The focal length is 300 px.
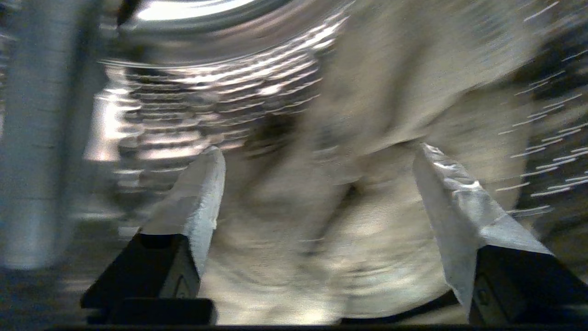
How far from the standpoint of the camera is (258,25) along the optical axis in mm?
348

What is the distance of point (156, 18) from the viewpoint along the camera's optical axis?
1.108 ft

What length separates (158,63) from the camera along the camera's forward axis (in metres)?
0.351

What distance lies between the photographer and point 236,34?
0.349m

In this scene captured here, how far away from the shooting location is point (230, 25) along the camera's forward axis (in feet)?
1.134

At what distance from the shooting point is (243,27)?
347 mm

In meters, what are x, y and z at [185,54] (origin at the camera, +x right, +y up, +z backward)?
(-0.132, 0.134, -0.353)

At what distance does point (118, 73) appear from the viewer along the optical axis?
343 millimetres

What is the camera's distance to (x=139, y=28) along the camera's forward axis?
1.110 feet

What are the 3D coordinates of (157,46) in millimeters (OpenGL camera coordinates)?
(-163, 142, -347)

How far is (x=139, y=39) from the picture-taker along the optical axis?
34.2 cm

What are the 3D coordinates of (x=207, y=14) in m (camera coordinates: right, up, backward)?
(-0.102, 0.176, -0.341)
